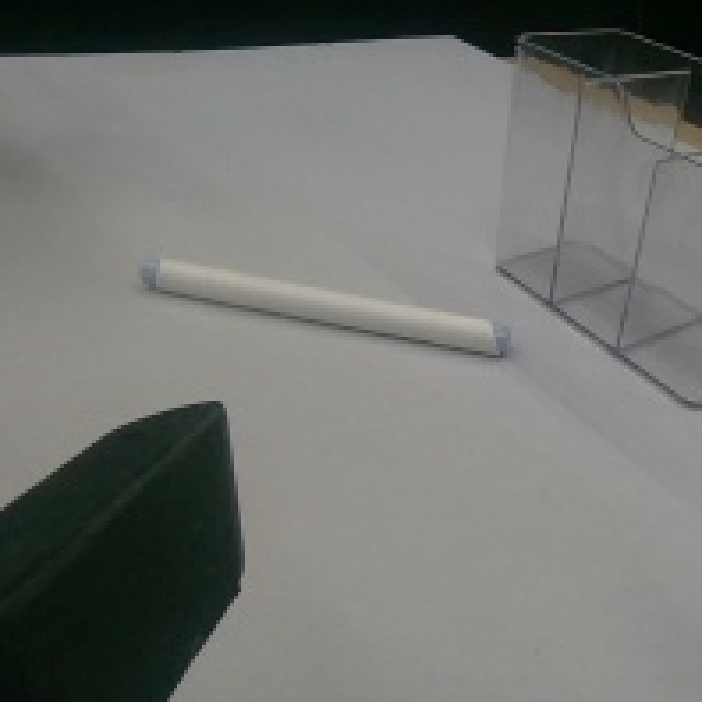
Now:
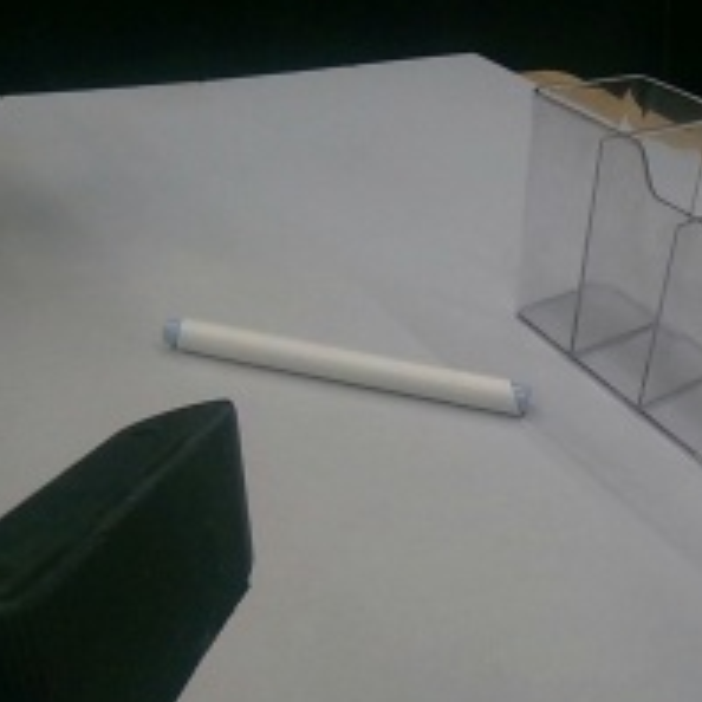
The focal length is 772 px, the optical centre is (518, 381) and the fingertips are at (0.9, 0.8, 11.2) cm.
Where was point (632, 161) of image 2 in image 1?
[612, 103]
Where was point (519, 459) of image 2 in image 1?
[499, 399]
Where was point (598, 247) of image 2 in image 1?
[576, 206]
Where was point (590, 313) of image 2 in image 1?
[568, 268]
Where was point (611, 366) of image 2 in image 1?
[589, 315]
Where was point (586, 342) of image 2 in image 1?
[565, 292]
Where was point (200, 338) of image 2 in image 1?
[177, 278]
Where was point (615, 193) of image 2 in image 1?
[594, 138]
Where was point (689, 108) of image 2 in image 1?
[666, 60]
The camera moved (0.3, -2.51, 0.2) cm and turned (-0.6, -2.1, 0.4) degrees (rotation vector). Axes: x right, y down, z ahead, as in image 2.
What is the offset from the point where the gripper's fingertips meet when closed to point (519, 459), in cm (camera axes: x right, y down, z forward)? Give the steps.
In image 1: (499, 399)
Lens distortion: small
With the camera's turn undone = (499, 399) rotated by (0.6, 2.1, -0.4) degrees = (527, 391)
Parallax in y = 391 − 459 = -68 px
Pixels from centre = 391 − 381 = 10 px
Depth = (focal length × move down − pixels from centre × move ahead) ÷ parallax = (772 × (-2.51) − 10 × 0.2) ÷ (-68) = (-1937.72 − 2) ÷ (-68) = -1939.72 ÷ (-68) = 28.5 cm
Right of the camera = (x − centre x) × depth ÷ focal length = (519 − 518) × 28.5 ÷ 772 = 0.0 cm
Down from the camera = (y − centre y) × depth ÷ focal length = (459 − 381) × 28.5 ÷ 772 = 2.9 cm
Offset = (right, down, depth) − fingertips = (0.0, 2.9, 28.5) − (0.9, 0.8, 11.2) = (-0.9, 2.1, 17.3) cm
Between the fingers? no
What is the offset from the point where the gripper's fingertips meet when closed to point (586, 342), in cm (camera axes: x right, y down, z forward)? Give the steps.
In image 1: (565, 292)
Lens distortion: small
With the camera's turn undone = (565, 292) rotated by (0.6, 2.1, -0.4) degrees = (593, 283)
Parallax in y = 283 − 342 = -59 px
Pixels from centre = 283 − 381 = -98 px
Depth = (focal length × move down − pixels from centre × move ahead) ÷ parallax = (772 × (-2.51) − (-98) × 0.2) ÷ (-59) = (-1937.72 − (-19.6)) ÷ (-59) = -1918.12 ÷ (-59) = 32.5 cm
Right of the camera = (x − centre x) × depth ÷ focal length = (586 − 518) × 32.5 ÷ 772 = 2.9 cm
Down from the camera = (y − centre y) × depth ÷ focal length = (342 − 381) × 32.5 ÷ 772 = -1.6 cm
Offset = (right, down, depth) − fingertips = (2.9, -1.6, 32.5) − (0.9, 0.8, 11.2) = (2.0, -2.4, 21.3) cm
Between the fingers? no
